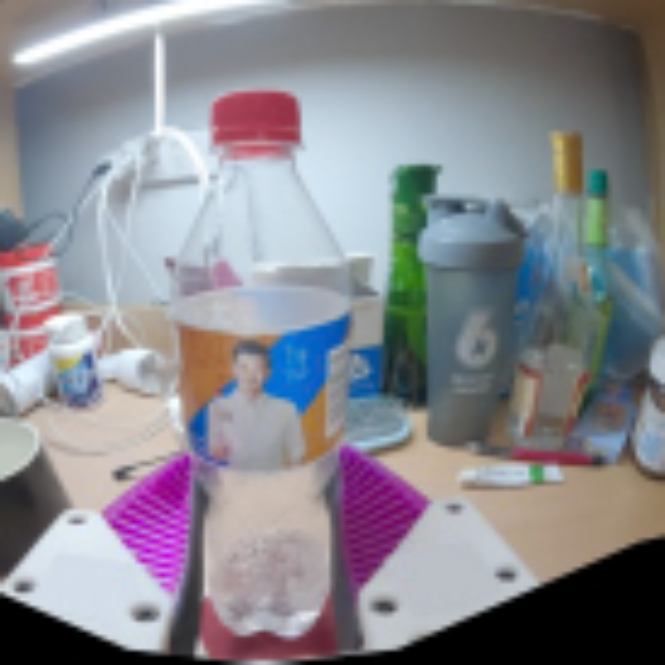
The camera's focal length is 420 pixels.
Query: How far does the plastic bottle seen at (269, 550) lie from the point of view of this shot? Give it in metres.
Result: about 0.12 metres
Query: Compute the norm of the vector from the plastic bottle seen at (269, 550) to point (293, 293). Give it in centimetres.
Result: about 8 centimetres
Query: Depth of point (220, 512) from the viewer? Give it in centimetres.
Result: about 12 centimetres
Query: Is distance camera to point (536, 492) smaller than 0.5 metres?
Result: yes
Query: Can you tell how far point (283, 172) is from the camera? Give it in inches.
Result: about 4 inches
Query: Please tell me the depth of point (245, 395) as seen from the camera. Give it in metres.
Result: about 0.10 metres
